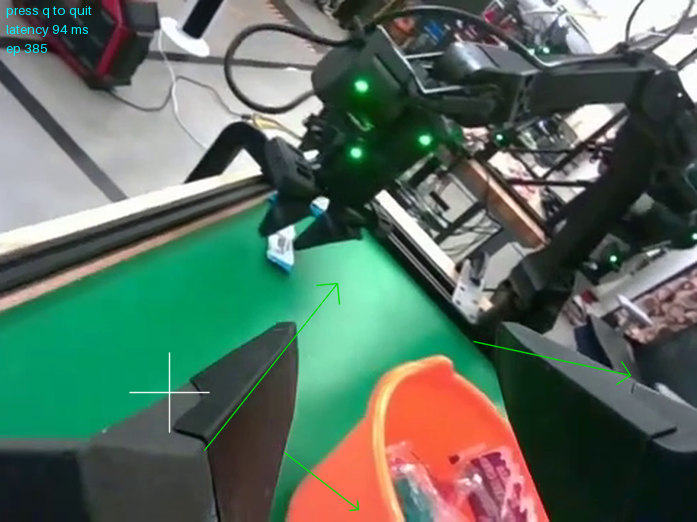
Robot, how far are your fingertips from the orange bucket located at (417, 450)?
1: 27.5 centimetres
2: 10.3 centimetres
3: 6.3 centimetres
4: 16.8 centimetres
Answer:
1
